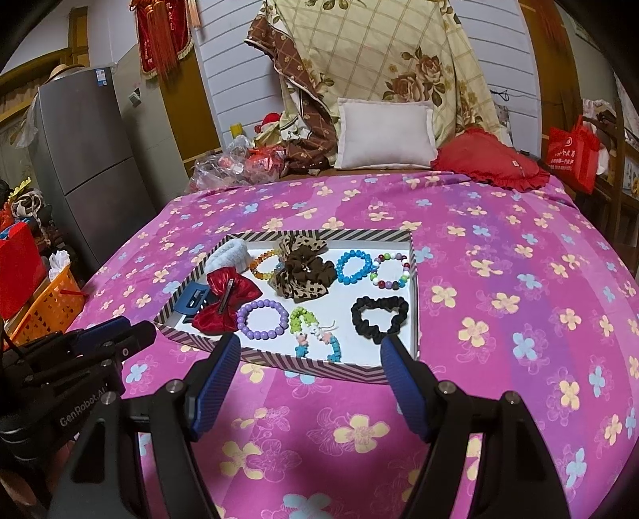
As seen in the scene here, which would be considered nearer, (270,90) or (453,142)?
(453,142)

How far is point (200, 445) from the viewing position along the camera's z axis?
167mm

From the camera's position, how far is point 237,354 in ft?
0.35

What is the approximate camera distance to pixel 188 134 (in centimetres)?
120.1

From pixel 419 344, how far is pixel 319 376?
0.331ft

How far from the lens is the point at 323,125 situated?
3.043ft

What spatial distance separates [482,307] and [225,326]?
1.062 ft

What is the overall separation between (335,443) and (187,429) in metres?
0.16

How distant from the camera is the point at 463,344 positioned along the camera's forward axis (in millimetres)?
218

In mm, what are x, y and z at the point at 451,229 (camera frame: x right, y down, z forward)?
(240, -56, 397)

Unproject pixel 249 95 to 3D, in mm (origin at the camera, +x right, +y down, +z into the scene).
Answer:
(-352, -868, 1038)

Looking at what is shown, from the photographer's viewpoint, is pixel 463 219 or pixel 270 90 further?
pixel 270 90

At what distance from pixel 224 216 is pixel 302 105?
61.3 cm

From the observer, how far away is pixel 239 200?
730 mm

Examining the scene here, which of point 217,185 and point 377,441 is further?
point 217,185

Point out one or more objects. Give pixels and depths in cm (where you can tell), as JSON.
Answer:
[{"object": "purple bead bracelet", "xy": [243, 319]}, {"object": "black scrunchie", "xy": [359, 315], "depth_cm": 27.1}, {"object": "orange basket", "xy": [55, 303]}, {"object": "red bow clip", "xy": [227, 303], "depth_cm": 30.4}, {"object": "striped shallow tray", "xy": [319, 365], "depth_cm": 20.3}]

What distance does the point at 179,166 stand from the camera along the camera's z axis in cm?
137.6

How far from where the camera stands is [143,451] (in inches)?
5.96
